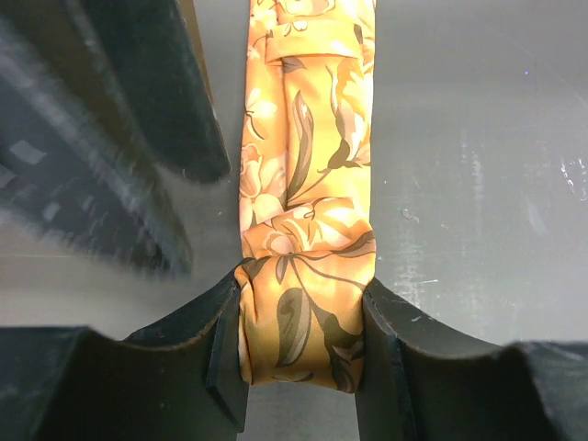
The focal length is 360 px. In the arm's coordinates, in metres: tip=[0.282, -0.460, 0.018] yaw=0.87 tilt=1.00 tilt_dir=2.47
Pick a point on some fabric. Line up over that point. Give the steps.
Fabric: pixel (307, 233)
Where the gripper would land: (300, 267)
Gap right in the image ~ 0.003 m
Gap up in the image ~ 0.012 m
Image right, in the arm's axes = (cos(yaw), sin(yaw)) = (cos(0.87), sin(0.87)) = (0.645, 0.764)
Image up, in the arm's axes = (-sin(yaw), cos(yaw)) = (-0.764, 0.645)
Move = gap right * image right + gap up * image up = 0.003 * (0.645, 0.764) + 0.012 * (-0.764, 0.645) = (-0.007, 0.010) m
New position = tip + move = (0.282, -0.460) + (-0.007, 0.010) = (0.275, -0.450) m
Length of the move = sqrt((-0.007)**2 + 0.010**2) = 0.012 m
Lined up already (within 0.02 m)? 0.012 < 0.02, so yes
